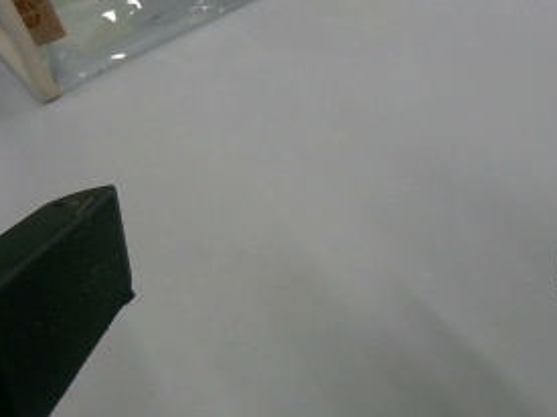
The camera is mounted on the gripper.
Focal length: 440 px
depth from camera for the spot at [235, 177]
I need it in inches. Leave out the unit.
7.5
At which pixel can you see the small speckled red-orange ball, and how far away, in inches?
not visible
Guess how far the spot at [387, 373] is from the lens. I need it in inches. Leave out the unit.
5.0
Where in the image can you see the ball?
not in frame
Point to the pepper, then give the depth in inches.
not found
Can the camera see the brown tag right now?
yes
